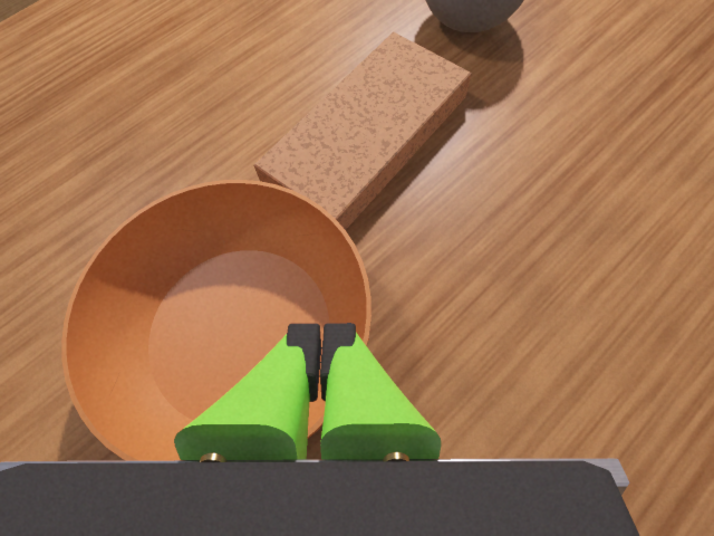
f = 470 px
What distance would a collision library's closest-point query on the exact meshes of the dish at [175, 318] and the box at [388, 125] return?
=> 0.9 centimeters.
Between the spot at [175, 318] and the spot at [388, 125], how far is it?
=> 14.7 centimeters.
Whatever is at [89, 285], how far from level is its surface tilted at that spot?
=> 84°.
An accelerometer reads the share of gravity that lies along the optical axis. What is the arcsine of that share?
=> 66°.
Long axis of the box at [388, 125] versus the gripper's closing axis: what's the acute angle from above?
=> 51°.
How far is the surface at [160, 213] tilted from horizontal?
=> 82°.
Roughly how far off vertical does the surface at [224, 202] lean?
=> 18°.
